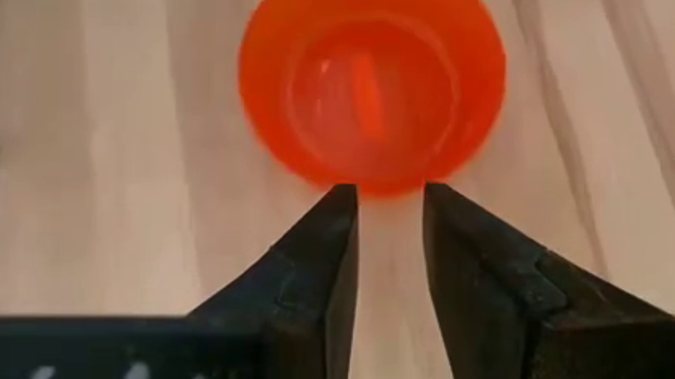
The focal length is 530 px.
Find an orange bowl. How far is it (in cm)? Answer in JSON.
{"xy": [374, 69], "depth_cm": 28.2}
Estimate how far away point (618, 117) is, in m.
0.27
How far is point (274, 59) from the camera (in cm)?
26.6
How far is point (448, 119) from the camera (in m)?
0.27
